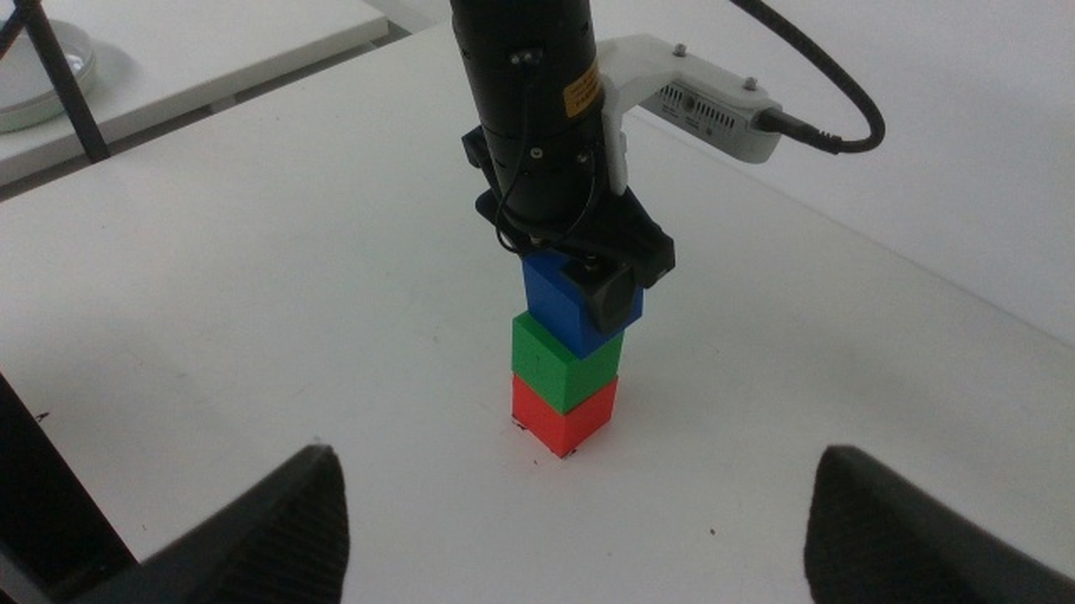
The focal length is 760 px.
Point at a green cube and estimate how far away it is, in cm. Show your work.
Pixel: (565, 378)
Endpoints: (512, 356), (612, 379)
Size in the image = √((612 − 512)² + (379 − 356)²) = 103 px
Actual size ≈ 6.6 cm
Distance from the camera = focal length × actual size ÷ size in the image = 760 × 6.6 ÷ 103 = 48.7 cm
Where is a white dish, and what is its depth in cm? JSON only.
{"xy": [31, 103], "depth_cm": 72.7}
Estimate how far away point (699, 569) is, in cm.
46.7
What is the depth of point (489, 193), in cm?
40.8
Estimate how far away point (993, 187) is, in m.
0.58
